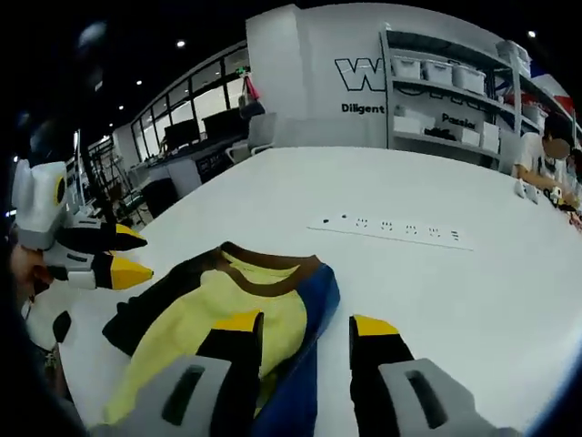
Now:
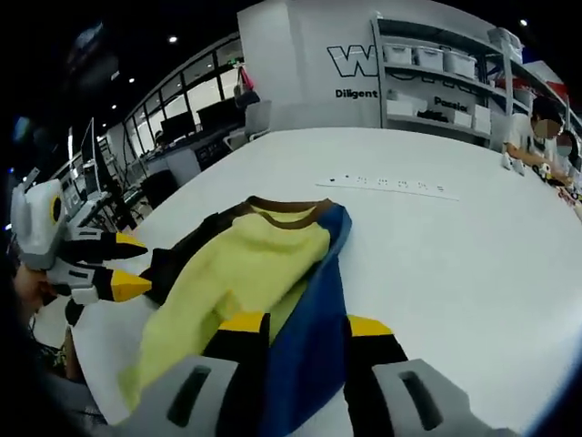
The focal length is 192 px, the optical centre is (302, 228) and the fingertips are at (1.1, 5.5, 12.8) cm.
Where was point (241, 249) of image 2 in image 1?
[204, 317]
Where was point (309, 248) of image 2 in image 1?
[284, 327]
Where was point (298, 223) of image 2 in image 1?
[275, 287]
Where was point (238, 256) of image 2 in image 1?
[200, 325]
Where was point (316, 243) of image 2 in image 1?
[289, 324]
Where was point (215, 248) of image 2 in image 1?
[178, 314]
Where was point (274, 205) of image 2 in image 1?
[251, 256]
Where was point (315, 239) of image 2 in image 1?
[289, 318]
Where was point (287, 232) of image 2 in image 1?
[260, 300]
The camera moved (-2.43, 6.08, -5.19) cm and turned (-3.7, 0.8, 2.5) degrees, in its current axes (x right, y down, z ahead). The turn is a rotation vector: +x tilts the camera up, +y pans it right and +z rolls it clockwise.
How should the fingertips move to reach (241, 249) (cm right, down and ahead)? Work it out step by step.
Same point in image 1: (204, 317)
Lens distortion: too large to triangulate
Depth: about 22.7 cm
Right of the camera: about -7.5 cm
Down from the camera: about 2.7 cm
From the fingertips = (right, down, depth) - fingertips = (-7.5, 2.7, 22.7) - (1.1, 5.5, 12.8) = (-8.6, -2.8, 9.9) cm
Between the fingers? no
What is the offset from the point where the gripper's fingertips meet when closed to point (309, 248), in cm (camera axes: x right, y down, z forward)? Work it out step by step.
Same point in image 1: (284, 327)
Lens distortion: too large to triangulate
Depth: about 21.9 cm
Right of the camera = (x - centre x) * depth / focal length = (309 - 302) * 21.9 / 192 = 0.8 cm
Down from the camera = (y - centre y) * depth / focal length = (248 - 228) * 21.9 / 192 = 2.3 cm
From the fingertips = (right, down, depth) - fingertips = (0.8, 2.3, 21.9) - (1.1, 5.5, 12.8) = (-0.3, -3.2, 9.1) cm
Between the fingers? no
